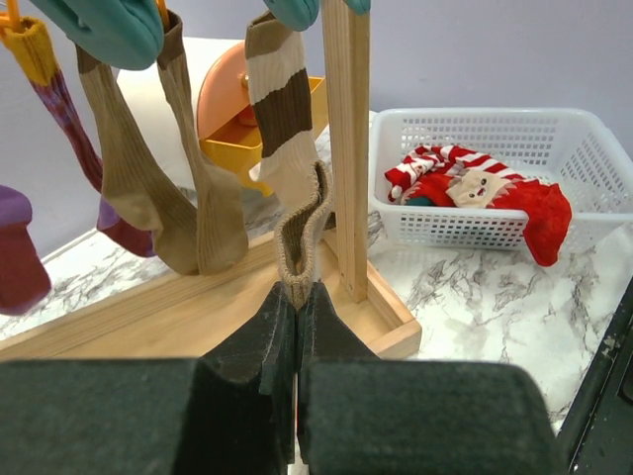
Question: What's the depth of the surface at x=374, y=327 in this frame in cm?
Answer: 48.9

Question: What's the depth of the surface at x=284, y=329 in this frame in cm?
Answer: 9.6

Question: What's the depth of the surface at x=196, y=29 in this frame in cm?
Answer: 66.0

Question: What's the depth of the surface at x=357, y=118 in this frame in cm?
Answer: 32.5

